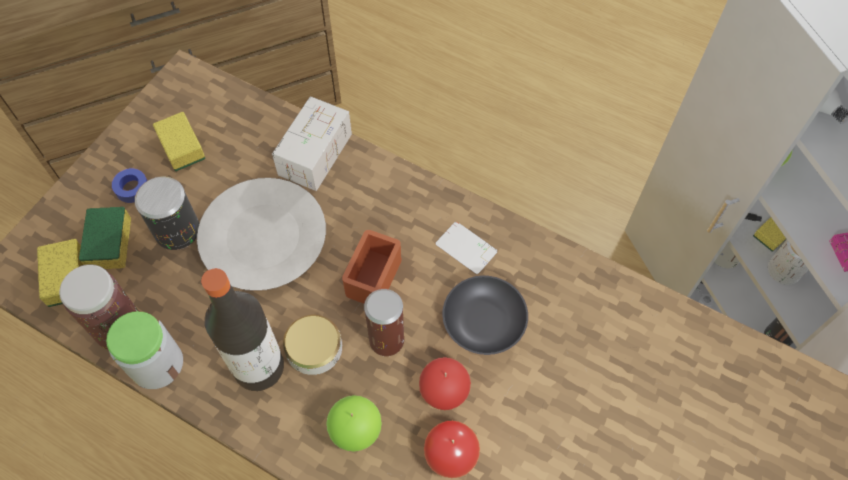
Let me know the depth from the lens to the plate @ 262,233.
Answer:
Its depth is about 1.34 m.
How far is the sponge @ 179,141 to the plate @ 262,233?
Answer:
Approximately 0.22 m.
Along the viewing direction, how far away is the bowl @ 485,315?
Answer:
Looks like 1.27 m.
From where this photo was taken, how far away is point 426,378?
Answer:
Approximately 1.17 m.
